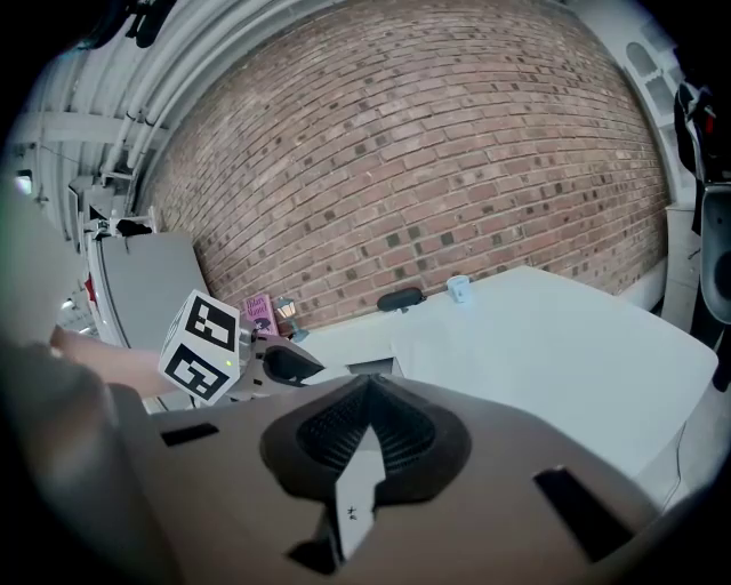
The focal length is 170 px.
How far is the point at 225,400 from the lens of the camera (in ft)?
0.415

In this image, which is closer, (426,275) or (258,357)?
(258,357)

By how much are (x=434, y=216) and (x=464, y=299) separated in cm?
29.6

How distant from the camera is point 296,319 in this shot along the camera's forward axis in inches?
29.60

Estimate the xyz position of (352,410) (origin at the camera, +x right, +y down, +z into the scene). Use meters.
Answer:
(-0.009, 0.066, 0.084)

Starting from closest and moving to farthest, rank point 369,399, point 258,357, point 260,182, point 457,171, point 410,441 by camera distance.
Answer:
point 410,441
point 369,399
point 258,357
point 457,171
point 260,182

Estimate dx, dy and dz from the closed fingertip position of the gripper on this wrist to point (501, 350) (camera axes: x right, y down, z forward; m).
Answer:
(0.228, 0.046, 0.131)

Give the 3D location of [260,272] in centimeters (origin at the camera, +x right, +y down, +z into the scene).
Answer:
(-49.9, -8.5, 72.2)

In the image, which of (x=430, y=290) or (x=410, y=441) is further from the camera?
(x=430, y=290)

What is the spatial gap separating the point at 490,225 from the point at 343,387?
0.668m

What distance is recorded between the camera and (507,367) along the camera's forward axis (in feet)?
0.662

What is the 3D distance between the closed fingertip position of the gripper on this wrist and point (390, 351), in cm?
15.0

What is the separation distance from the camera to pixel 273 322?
0.711 m

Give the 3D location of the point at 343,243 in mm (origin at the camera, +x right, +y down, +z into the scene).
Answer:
(-94, -173, 620)

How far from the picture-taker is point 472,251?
54.5 cm

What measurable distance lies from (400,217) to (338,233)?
0.749ft

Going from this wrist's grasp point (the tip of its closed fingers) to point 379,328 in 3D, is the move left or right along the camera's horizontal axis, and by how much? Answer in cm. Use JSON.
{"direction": "right", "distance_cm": 2.8}

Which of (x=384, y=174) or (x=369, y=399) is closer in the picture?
(x=369, y=399)

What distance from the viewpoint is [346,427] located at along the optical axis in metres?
0.079

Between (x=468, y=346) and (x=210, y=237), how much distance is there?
1.210m

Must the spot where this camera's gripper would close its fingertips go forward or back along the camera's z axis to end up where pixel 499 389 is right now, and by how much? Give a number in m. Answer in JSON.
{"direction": "forward", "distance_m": 0.072}

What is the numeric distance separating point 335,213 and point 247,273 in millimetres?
532

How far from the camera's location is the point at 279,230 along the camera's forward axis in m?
0.649

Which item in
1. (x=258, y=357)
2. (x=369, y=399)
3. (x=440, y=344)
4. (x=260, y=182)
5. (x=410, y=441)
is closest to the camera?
(x=410, y=441)

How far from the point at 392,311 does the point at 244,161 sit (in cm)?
94.0

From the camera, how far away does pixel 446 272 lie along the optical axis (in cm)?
58.1

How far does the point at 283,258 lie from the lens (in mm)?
681
